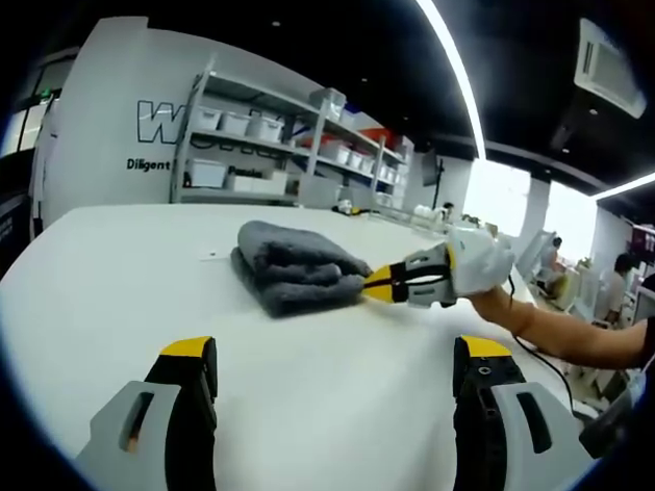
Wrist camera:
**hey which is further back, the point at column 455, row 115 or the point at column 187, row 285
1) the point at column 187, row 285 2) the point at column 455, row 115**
2) the point at column 455, row 115

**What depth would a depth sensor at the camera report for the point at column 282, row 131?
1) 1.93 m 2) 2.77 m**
2) 2.77 m

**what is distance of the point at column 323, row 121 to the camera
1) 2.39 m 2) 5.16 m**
1) 2.39 m

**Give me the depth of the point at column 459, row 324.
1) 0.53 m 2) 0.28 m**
2) 0.28 m

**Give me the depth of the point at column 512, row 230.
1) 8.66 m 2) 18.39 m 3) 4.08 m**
3) 4.08 m

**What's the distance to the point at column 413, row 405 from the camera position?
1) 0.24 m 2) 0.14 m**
2) 0.14 m

